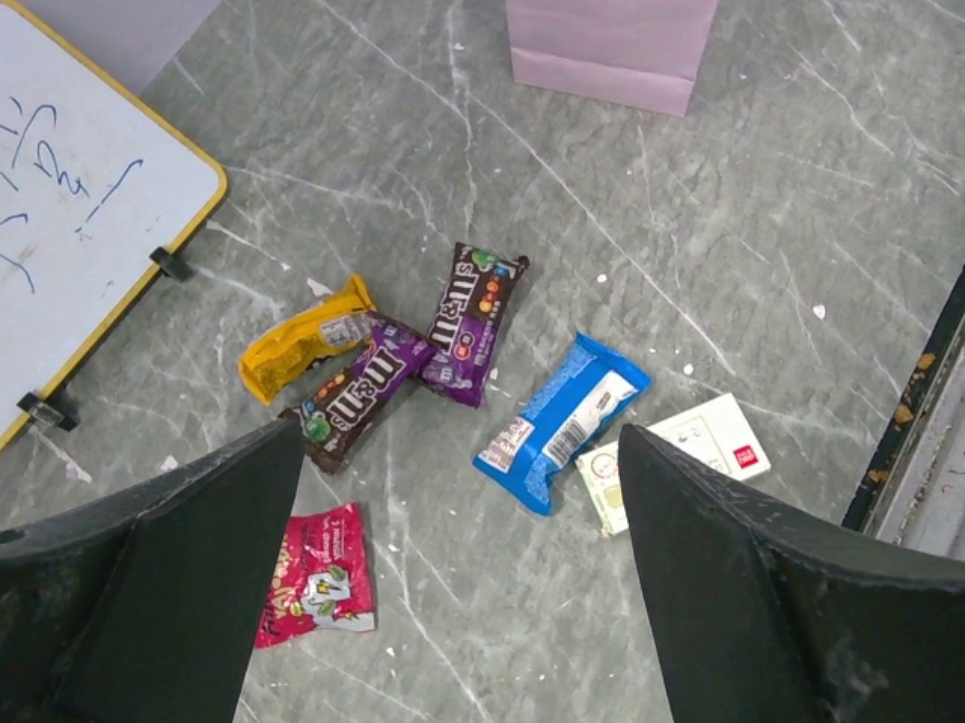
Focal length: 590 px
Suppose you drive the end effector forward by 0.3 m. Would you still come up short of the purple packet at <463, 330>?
nope
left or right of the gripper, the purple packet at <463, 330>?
left
